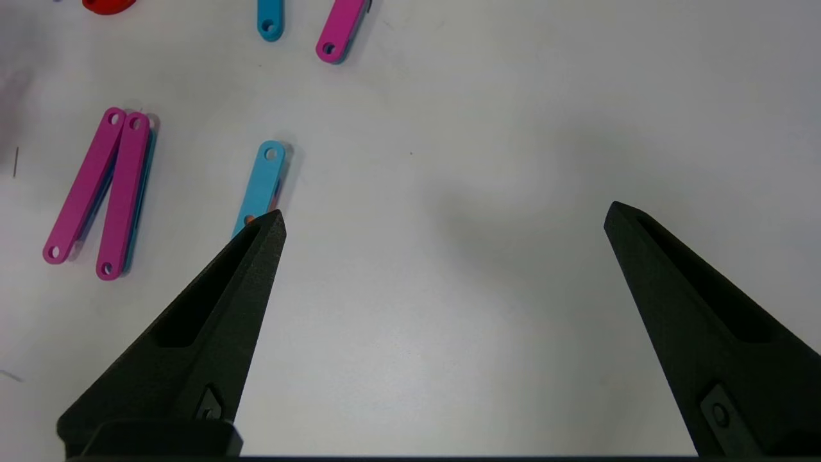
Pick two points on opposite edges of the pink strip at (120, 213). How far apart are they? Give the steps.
Actual span ≈ 12.8 cm
Edges: (108, 280), (139, 113)
Span in the image = sqrt((139 - 108)^2 + (280 - 113)^2) = 170 px
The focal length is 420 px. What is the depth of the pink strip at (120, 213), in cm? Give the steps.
Distance from the camera = focal length * actual span / span in the image = 420 * 12.8 / 170 = 31.6 cm
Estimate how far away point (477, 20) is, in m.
0.295
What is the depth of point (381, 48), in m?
0.304
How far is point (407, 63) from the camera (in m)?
0.300
